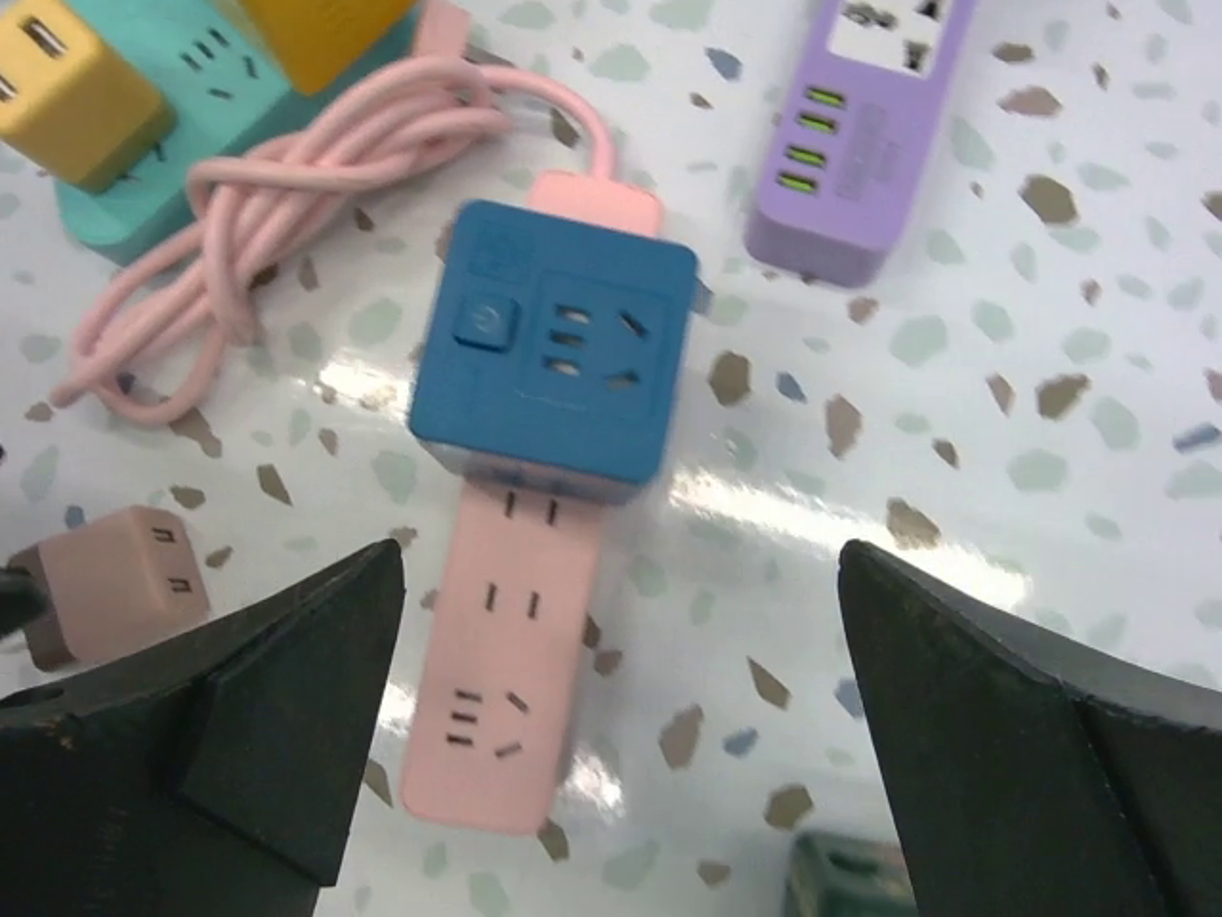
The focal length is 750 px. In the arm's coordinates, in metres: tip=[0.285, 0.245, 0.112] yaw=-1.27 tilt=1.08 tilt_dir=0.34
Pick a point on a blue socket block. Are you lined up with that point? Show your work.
Blue socket block: at (554, 348)
Where the gripper would land if lowered vertically: (644, 587)
Error right in the image ≈ -0.016 m
Error up in the image ≈ 0.050 m
Image right, in the arm's axes = (cos(yaw), sin(yaw)) = (cos(-1.27), sin(-1.27)) = (0.296, -0.955)
Image up, in the arm's axes = (-sin(yaw), cos(yaw)) = (0.955, 0.296)
Move = error right × image right + error up × image up = -0.016 × (0.296, -0.955) + 0.050 × (0.955, 0.296) = (0.043, 0.030) m
Target = tip + move = (0.285, 0.245) + (0.043, 0.030) = (0.328, 0.275) m
Length of the move = √(0.043² + 0.030²) = 0.052 m
Lined up (within 0.02 m)? 0.052 ≥ 0.02, so no
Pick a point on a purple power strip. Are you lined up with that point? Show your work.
Purple power strip: at (863, 106)
Where the gripper would land if lowered vertically: (644, 587)
Error right in the image ≈ 0.073 m
Error up in the image ≈ 0.150 m
Image right, in the arm's axes = (cos(yaw), sin(yaw)) = (cos(-1.27), sin(-1.27)) = (0.296, -0.955)
Image up, in the arm's axes = (-sin(yaw), cos(yaw)) = (0.955, 0.296)
Move = error right × image right + error up × image up = 0.073 × (0.296, -0.955) + 0.150 × (0.955, 0.296) = (0.165, -0.025) m
Target = tip + move = (0.285, 0.245) + (0.165, -0.025) = (0.450, 0.220) m
Length of the move = √(0.165² + (-0.025)²) = 0.167 m
Lined up (within 0.02 m)? 0.167 ≥ 0.02, so no
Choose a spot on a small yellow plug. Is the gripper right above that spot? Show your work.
Small yellow plug: at (83, 113)
Where the gripper would land if lowered vertically: (644, 587)
Error right in the image ≈ -0.160 m
Error up in the image ≈ 0.133 m
Image right, in the arm's axes = (cos(yaw), sin(yaw)) = (cos(-1.27), sin(-1.27)) = (0.296, -0.955)
Image up, in the arm's axes = (-sin(yaw), cos(yaw)) = (0.955, 0.296)
Move = error right × image right + error up × image up = -0.160 × (0.296, -0.955) + 0.133 × (0.955, 0.296) = (0.080, 0.192) m
Target = tip + move = (0.285, 0.245) + (0.080, 0.192) = (0.365, 0.437) m
Length of the move = √(0.080² + 0.192²) = 0.208 m
Lined up (within 0.02 m)? 0.208 ≥ 0.02, so no
